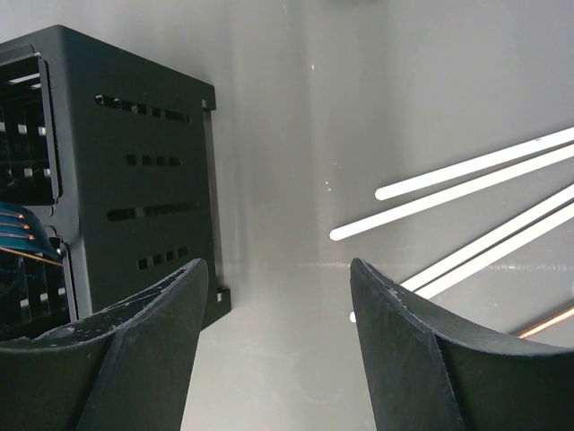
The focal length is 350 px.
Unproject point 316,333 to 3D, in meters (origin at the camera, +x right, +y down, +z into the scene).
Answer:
(0.023, 0.090, 0.275)

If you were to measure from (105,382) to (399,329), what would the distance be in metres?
0.066

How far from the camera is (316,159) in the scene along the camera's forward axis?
259 millimetres

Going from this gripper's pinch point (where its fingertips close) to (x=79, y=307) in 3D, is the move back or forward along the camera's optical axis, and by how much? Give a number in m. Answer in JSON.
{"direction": "forward", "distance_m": 0.032}

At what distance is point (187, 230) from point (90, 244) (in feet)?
0.261

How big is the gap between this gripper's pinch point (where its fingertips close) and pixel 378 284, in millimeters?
50

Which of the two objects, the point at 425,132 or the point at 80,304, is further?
the point at 425,132

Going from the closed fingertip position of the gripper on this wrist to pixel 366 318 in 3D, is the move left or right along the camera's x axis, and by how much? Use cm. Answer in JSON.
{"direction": "right", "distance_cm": 3.1}

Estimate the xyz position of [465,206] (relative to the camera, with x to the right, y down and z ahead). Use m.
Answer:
(0.114, -0.008, 0.223)

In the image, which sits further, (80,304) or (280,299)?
(280,299)

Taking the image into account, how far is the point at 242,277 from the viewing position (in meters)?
0.295

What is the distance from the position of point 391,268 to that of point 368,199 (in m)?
0.051

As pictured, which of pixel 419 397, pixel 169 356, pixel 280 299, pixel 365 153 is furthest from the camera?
pixel 280 299

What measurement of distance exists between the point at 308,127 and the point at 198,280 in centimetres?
16.3

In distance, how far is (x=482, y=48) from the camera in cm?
21.0

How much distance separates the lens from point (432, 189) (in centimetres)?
22.9

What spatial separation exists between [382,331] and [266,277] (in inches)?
7.45

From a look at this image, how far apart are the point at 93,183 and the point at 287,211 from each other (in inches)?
5.36

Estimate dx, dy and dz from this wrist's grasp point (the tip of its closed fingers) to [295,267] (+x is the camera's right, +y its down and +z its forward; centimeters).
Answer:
(1.0, 1.8, 12.6)

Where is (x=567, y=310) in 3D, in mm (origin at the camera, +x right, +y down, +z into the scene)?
(168, 55, 208)

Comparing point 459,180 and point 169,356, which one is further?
point 459,180

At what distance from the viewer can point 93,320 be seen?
0.083 meters

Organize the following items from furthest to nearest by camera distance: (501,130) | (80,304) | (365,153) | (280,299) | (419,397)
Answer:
(280,299) > (365,153) > (501,130) > (80,304) > (419,397)

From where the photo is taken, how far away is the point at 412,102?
0.751ft

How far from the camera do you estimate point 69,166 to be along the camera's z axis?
174mm

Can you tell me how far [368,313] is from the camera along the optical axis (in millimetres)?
119

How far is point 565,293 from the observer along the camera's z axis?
0.681 ft
